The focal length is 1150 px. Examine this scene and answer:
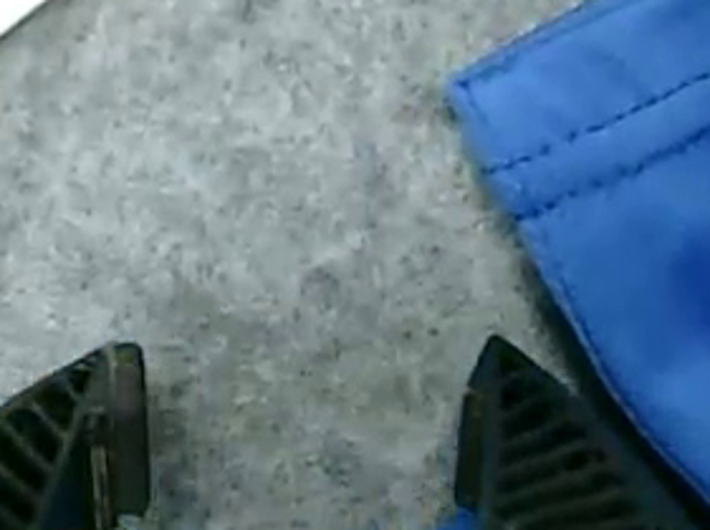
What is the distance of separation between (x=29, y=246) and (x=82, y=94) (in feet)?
0.060

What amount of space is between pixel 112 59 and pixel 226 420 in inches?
1.72

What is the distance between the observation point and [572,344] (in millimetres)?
138

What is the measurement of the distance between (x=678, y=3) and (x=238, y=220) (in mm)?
52

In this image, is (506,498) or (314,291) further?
(314,291)

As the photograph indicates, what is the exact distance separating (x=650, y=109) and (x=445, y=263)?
0.091ft

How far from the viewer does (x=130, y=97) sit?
5.00 inches

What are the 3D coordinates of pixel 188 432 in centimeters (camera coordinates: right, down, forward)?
(-1.9, 2.0, 13.3)

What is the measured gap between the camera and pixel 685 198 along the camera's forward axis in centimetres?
12.9

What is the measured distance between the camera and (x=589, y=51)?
12.6cm

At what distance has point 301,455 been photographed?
0.445 ft

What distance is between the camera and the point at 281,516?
13.6cm

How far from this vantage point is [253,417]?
0.134 metres

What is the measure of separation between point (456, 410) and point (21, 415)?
0.052m

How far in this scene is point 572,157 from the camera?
12.7 centimetres

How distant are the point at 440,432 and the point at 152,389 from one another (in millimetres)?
34

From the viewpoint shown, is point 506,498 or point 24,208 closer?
point 506,498

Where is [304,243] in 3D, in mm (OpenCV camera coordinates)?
(-6, -2, 133)

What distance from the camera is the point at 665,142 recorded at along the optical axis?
127 millimetres

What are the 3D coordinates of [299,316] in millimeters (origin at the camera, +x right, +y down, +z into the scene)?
(-6, 6, 134)

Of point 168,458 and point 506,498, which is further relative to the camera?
point 168,458
